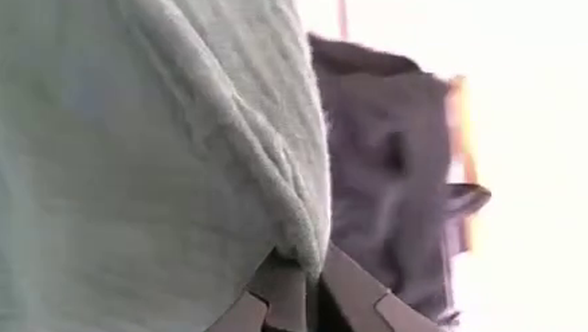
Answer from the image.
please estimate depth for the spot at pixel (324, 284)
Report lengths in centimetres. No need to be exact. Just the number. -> 8
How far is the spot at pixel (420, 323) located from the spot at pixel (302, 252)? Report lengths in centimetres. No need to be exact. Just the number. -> 3
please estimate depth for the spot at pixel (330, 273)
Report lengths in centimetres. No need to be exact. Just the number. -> 8
